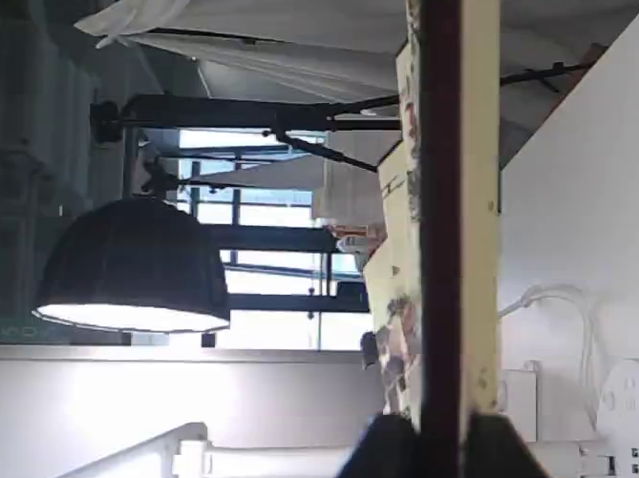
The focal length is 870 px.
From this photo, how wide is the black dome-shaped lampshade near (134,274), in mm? 678
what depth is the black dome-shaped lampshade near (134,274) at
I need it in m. 3.405
